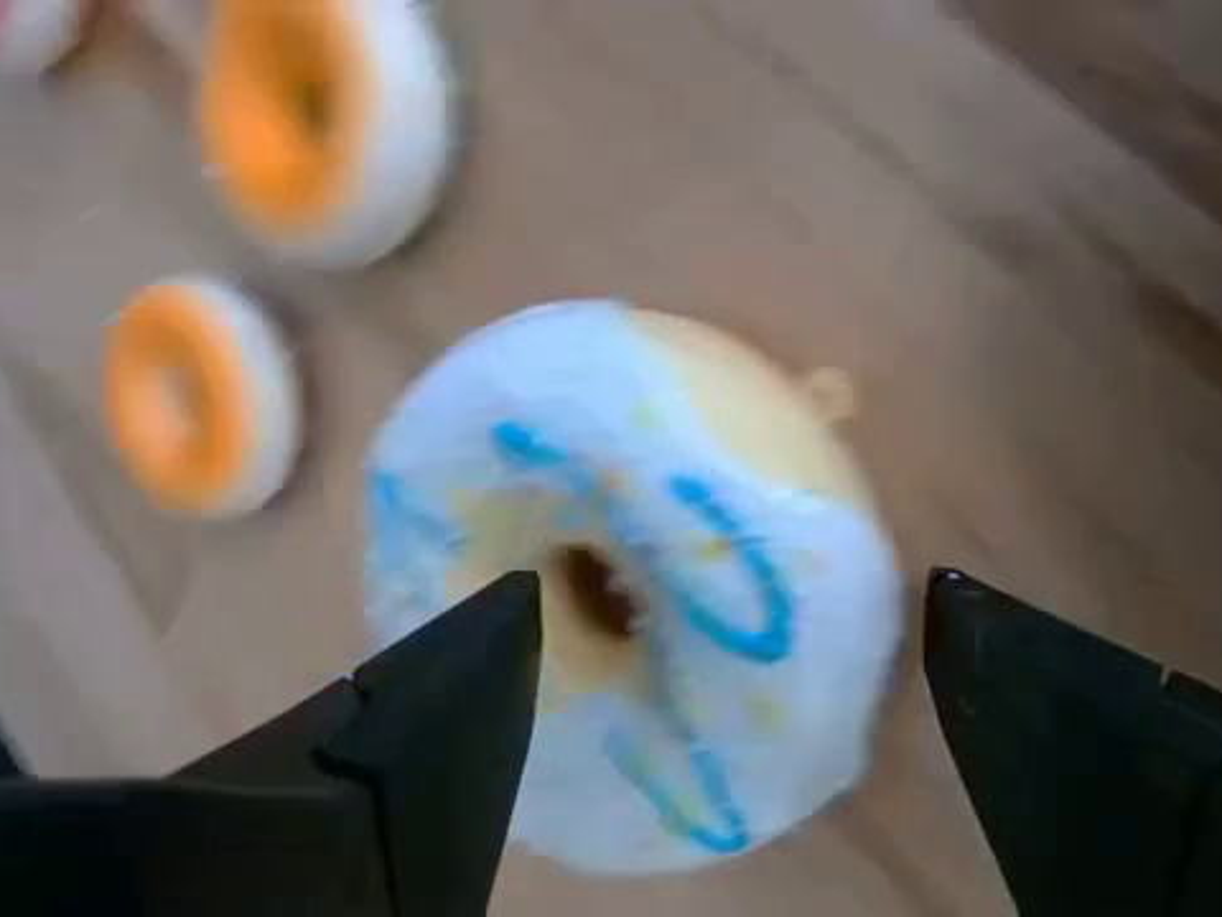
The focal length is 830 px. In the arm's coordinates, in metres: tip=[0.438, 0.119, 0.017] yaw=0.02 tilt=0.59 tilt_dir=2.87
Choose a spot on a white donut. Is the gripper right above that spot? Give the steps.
White donut: at (329, 100)
Spot straight below the gripper: (739, 602)
Offset right in the picture ~ -0.074 m
Offset up in the picture ~ 0.070 m
Picture right, in the arm's axes = (cos(yaw), sin(yaw)) = (cos(0.02), sin(0.02)) = (1.000, 0.020)
Picture up, in the arm's axes = (-sin(yaw), cos(yaw)) = (-0.020, 1.000)
Move = offset right * picture right + offset up * picture up = -0.074 * (1.000, 0.020) + 0.070 * (-0.020, 1.000) = (-0.075, 0.069) m
New position = tip + move = (0.438, 0.119) + (-0.075, 0.069) = (0.363, 0.188) m
Distance to move = sqrt((-0.075)**2 + 0.069**2) = 0.102 m
Lined up (within 0.02 m)? 0.102 >= 0.02, so no
